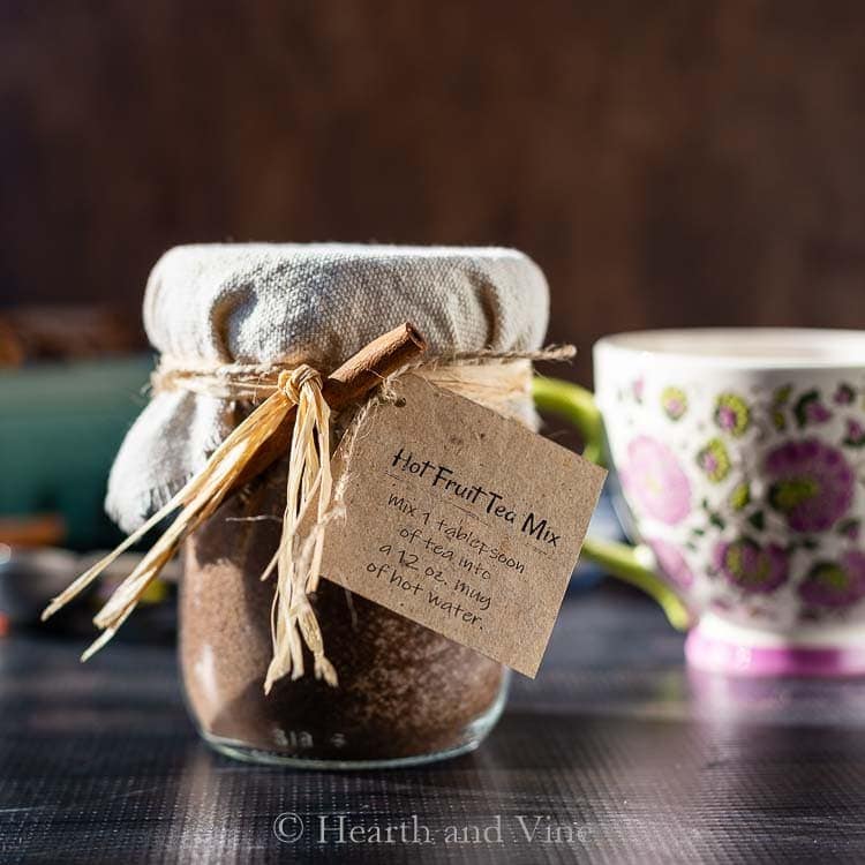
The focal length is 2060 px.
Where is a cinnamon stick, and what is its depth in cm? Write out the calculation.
Pixel: (345, 386)
Edges: (232, 486), (416, 329)
Apparent size = √((416 - 232)² + (486 - 329)²) = 242 px
Real size ≈ 5.3 cm
Distance from the camera = focal length · real size / apparent size = 2060 · 5.3 / 242 = 45.1 cm
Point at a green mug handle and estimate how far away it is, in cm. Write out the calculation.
Pixel: (593, 450)
Edges: (554, 378), (681, 630)
Apparent size = √((681 - 554)² + (630 - 378)²) = 282 px
Real size ≈ 8.1 cm
Distance from the camera = focal length · real size / apparent size = 2060 · 8.1 / 282 = 59.2 cm
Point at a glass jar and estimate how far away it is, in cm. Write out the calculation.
Pixel: (360, 642)
Edges: (182, 585), (475, 746)
Apparent size = √((475 - 182)² + (746 - 585)²) = 334 px
Real size ≈ 7.8 cm
Distance from the camera = focal length · real size / apparent size = 2060 · 7.8 / 334 = 48.1 cm
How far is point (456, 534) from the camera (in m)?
0.462
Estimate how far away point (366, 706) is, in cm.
47.2
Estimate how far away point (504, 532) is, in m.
0.464
